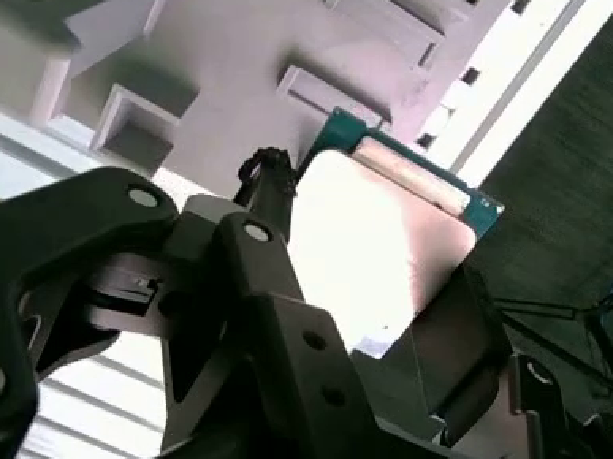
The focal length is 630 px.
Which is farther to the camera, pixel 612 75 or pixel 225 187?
pixel 612 75

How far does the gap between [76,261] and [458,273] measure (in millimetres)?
92

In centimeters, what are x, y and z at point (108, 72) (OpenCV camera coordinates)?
(-10.1, -8.0, 32.9)

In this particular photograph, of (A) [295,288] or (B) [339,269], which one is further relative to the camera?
(B) [339,269]

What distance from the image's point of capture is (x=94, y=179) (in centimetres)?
10.7

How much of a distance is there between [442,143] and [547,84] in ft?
0.195

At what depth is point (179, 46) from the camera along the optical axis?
319 millimetres

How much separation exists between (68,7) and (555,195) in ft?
3.851

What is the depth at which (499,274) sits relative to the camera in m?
1.329

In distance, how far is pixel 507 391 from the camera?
11.3cm

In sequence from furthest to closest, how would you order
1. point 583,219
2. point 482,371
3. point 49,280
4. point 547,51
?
point 583,219 > point 547,51 > point 482,371 > point 49,280

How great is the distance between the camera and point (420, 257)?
0.488 ft

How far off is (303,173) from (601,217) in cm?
126.1

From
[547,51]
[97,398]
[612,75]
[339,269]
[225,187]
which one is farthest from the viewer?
[612,75]

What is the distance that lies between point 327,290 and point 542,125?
1124 mm

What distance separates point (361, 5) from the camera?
293 mm

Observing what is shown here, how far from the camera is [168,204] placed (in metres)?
0.109

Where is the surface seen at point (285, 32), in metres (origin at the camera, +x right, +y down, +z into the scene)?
(-0.010, -0.095, 0.313)

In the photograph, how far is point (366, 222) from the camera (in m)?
0.145

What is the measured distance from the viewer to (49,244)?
0.088 meters

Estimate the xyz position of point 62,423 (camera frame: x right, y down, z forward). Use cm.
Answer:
(-18.0, 14.3, 45.6)

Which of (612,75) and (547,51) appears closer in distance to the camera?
(547,51)

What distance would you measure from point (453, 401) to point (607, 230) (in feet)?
4.185
